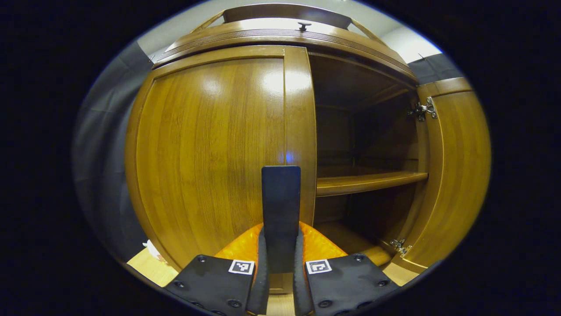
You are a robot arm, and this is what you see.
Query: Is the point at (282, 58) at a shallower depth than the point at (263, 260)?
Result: no
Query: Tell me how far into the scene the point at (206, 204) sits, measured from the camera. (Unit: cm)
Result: The z-distance from the camera to the point at (206, 204) is 14.2 cm.
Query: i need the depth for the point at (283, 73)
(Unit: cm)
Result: The scene depth at the point at (283, 73) is 14.4 cm.
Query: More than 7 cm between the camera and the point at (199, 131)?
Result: yes
